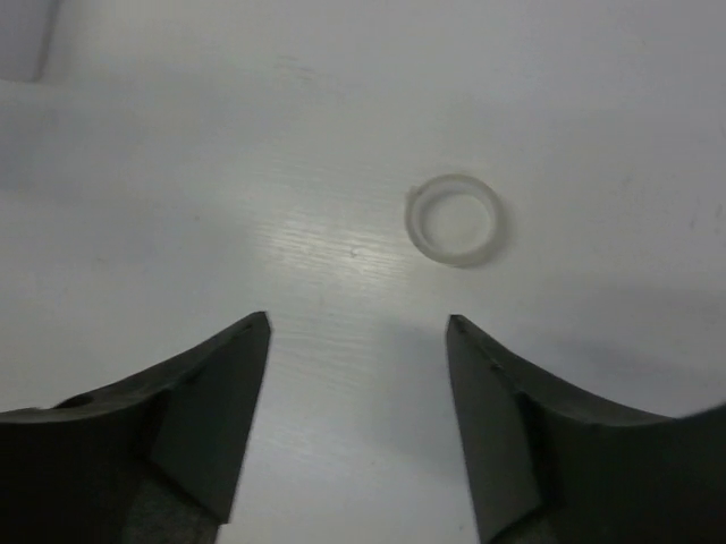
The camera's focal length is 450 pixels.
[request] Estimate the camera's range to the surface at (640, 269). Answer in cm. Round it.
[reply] 23 cm
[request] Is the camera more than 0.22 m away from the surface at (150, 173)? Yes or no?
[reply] Yes
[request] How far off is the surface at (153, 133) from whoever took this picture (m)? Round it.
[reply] 0.30 m
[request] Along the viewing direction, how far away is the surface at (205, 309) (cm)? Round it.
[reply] 28 cm
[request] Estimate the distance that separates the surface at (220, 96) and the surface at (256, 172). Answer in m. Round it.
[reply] 0.06 m
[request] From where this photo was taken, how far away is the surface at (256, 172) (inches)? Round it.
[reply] 11 in
